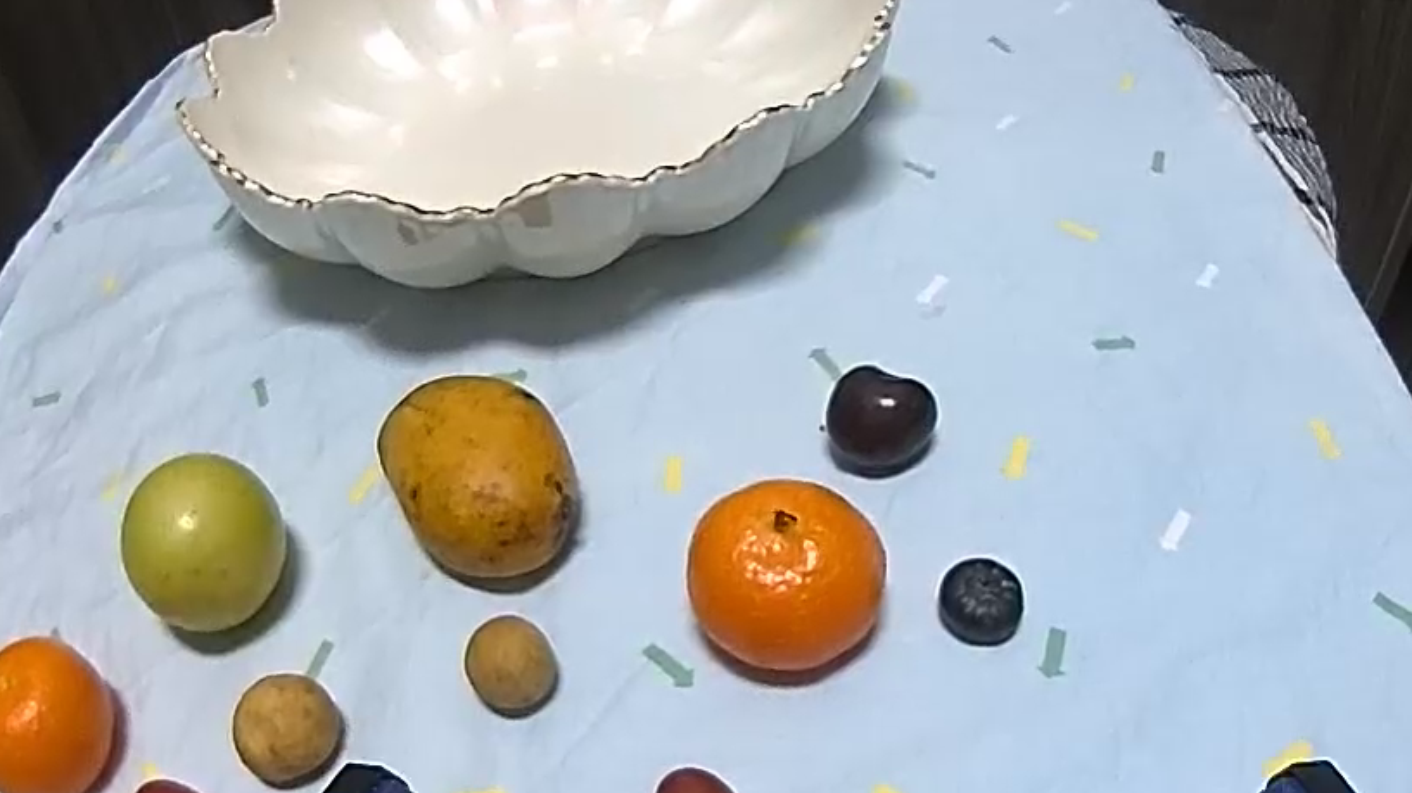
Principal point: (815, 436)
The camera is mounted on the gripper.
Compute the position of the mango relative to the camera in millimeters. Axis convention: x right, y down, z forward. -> [-88, 3, 257]
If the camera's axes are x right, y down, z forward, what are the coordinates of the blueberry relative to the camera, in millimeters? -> [35, 33, 256]
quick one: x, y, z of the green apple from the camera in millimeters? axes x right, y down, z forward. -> [-160, 19, 238]
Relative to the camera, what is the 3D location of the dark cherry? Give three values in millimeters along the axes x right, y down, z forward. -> [13, -11, 286]
